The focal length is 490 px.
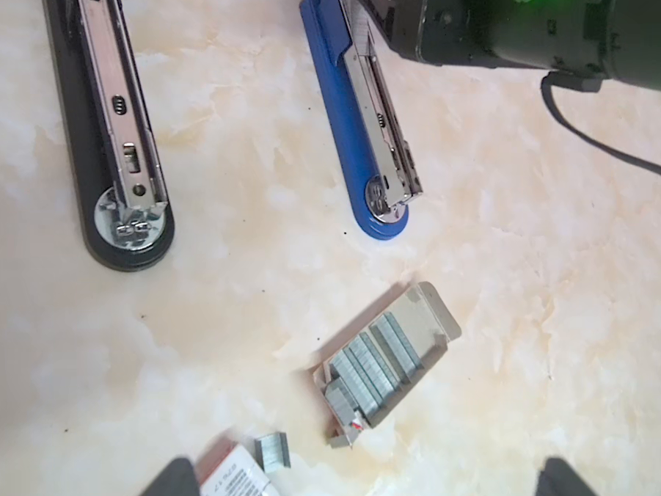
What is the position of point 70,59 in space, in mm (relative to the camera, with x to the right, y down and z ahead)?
(-116, -80, 225)

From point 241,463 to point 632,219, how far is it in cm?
39.0

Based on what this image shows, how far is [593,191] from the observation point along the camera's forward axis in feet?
1.346

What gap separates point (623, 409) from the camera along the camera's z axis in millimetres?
359

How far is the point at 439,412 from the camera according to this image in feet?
0.932

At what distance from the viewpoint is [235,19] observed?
28.4 centimetres

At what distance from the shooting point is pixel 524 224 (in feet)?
1.172

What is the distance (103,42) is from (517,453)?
30.4 cm

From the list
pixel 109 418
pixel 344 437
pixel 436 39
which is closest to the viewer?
pixel 436 39

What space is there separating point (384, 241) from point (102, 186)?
0.500 ft

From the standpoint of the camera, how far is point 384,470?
26.1 cm

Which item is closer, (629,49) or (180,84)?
(629,49)

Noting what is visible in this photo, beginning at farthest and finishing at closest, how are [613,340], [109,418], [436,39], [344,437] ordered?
1. [613,340]
2. [344,437]
3. [109,418]
4. [436,39]

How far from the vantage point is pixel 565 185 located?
0.394m

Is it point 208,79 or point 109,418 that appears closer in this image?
point 109,418

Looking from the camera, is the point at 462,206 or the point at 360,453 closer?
the point at 360,453

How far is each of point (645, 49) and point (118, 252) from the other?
0.691 feet

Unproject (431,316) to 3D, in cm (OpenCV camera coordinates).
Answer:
(6.2, 3.7, 29.7)

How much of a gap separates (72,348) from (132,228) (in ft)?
0.164

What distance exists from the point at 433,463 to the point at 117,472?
15.7cm

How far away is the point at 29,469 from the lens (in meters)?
0.197

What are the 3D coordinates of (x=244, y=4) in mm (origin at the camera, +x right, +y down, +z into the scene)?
(-51, -137, 290)

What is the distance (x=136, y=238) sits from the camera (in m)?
0.222
